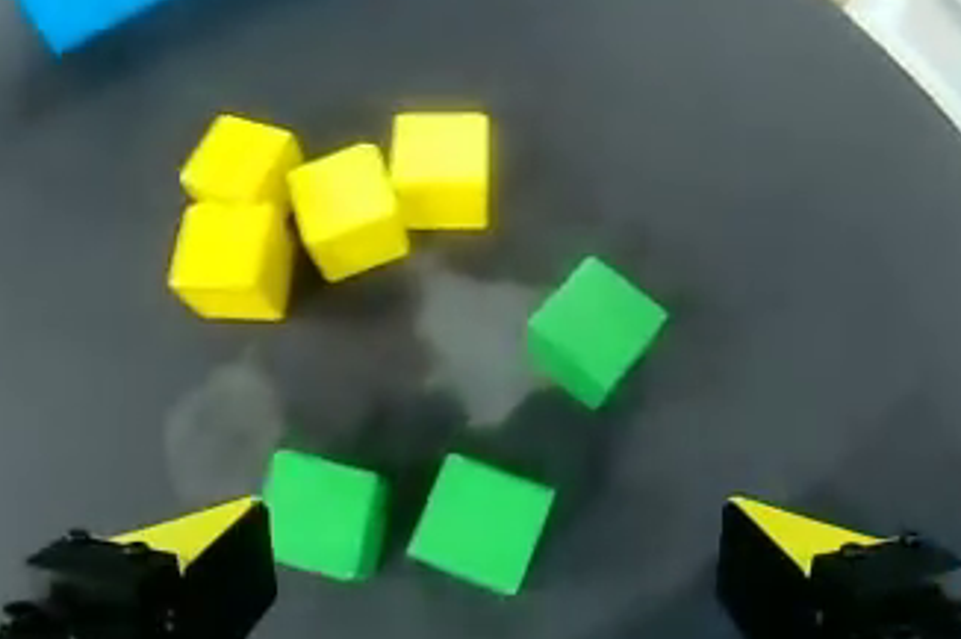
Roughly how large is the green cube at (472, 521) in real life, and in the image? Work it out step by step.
True span ≈ 3.0 cm
Endpoints: (424, 504), (535, 544)
Span in pixels = √((535 - 424)² + (544 - 504)²) = 118 px
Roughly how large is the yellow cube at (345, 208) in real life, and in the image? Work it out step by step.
True span ≈ 3.9 cm
Endpoints: (328, 157), (366, 269)
Span in pixels = √((366 - 328)² + (269 - 157)²) = 118 px
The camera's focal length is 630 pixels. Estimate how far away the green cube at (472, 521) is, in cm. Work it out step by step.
Distance from the camera = focal length · true span / span in pixels = 630 · 3.0 / 118 = 16.0 cm
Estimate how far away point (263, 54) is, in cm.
24.8
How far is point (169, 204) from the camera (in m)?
0.217
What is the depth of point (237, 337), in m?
0.197
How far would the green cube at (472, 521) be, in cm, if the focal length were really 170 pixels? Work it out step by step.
Distance from the camera = focal length · true span / span in pixels = 170 · 3.0 / 118 = 4.3 cm
